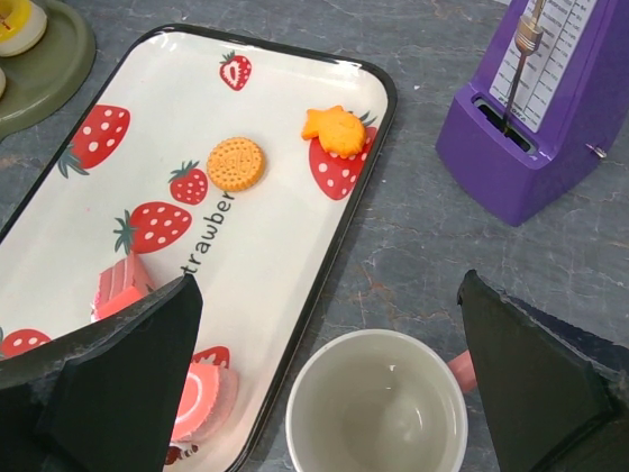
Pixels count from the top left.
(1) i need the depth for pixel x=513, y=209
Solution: 33.4 centimetres
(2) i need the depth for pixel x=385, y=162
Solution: 38.9 centimetres
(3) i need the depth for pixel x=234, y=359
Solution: 34.0 centimetres
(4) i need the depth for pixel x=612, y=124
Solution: 31.0 centimetres
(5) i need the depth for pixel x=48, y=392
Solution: 7.2 centimetres
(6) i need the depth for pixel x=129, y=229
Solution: 39.8 centimetres
